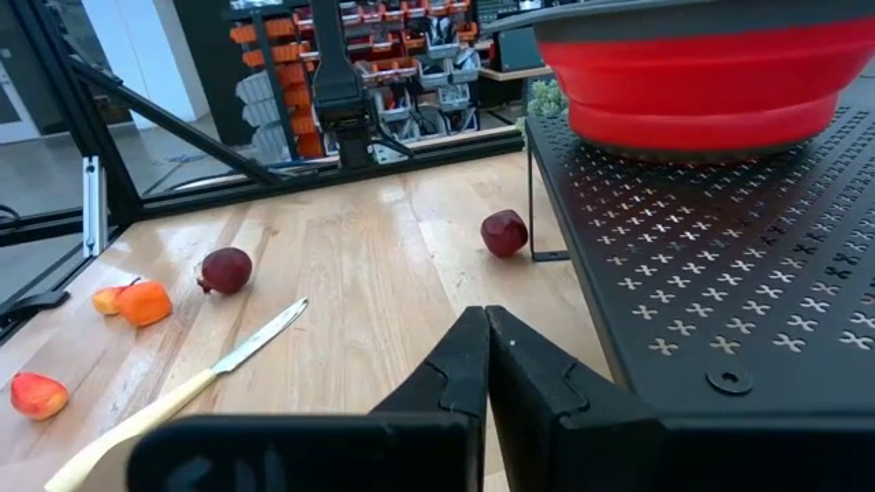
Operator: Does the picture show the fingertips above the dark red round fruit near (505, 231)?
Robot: no
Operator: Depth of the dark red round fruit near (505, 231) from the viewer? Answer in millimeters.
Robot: 425
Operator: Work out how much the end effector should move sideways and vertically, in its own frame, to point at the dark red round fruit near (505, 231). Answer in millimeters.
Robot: right: 52, then down: 78
